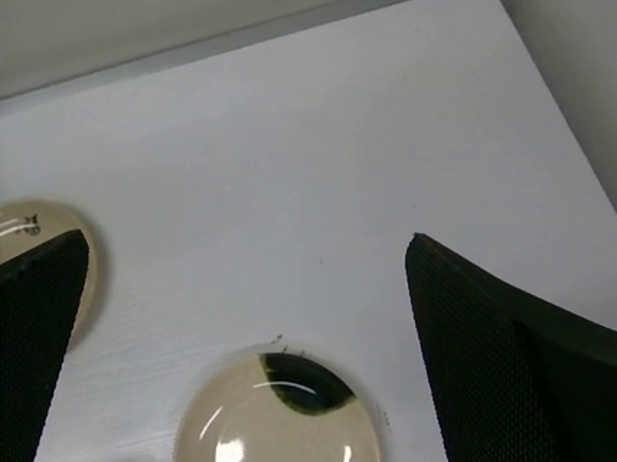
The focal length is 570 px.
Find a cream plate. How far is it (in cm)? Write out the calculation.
Position in the image: (277, 441)
Opposite edges: (178, 438), (376, 438)
Size in pixels = 376 - 178 = 198 px
Real size: about 15.1 cm
Distance from the camera = focal length * real size / size in pixels = 570 * 15.1 / 198 = 43.5 cm
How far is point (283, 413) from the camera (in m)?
0.430
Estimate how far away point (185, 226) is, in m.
0.502
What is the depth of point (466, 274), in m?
0.111
